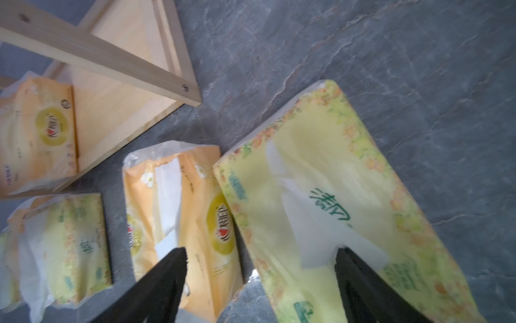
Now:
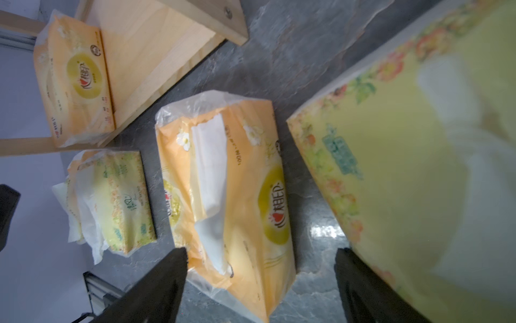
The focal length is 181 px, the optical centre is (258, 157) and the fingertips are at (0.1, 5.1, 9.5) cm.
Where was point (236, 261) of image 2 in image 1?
[190, 276]
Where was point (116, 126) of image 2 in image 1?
[79, 170]
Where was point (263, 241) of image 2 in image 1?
[211, 252]
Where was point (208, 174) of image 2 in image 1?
[167, 203]
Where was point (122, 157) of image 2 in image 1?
[82, 199]
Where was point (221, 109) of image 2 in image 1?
[178, 154]
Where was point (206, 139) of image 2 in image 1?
[166, 176]
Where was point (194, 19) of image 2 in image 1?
[156, 93]
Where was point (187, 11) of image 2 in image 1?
[150, 89]
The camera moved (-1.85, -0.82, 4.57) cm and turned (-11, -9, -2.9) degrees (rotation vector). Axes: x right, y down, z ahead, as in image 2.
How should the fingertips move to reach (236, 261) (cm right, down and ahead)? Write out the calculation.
Match in image 1: (190, 276)
Lens distortion: small, but non-square pixels can throw off triangulation
Depth ~ 11.3 cm
Right of the camera ~ -1.4 cm
Down from the camera ~ 6.1 cm
From the fingertips = (right, down, depth) - fingertips = (-1.4, 6.1, 11.3) - (0.1, 5.1, 9.5) = (-1.5, 1.0, 1.8) cm
Between the fingers? maybe
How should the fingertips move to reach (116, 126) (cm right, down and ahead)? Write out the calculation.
Match in image 1: (79, 170)
Lens distortion: small
Without the rotation = (79, 170) rotated by (11, 9, 2.9) degrees = (127, 128)
Parallax in x = 127 - 116 = 11 px
Pixels from centre = 127 - 258 = -131 px
Depth = (focal length * move right - pixels from centre * move ahead) / parallax = (181 * (-1.85) - (-131) * 4.57) / 11 = (-334.85 - (-598.67)) / 11 = 263.82 / 11 = 24.0 cm
Right of the camera ~ -18.9 cm
Down from the camera ~ -3.9 cm
From the fingertips = (right, down, depth) - fingertips = (-18.9, -3.9, 24.0) - (0.1, 5.1, 9.5) = (-19.0, -9.0, 14.5) cm
Between the fingers? no
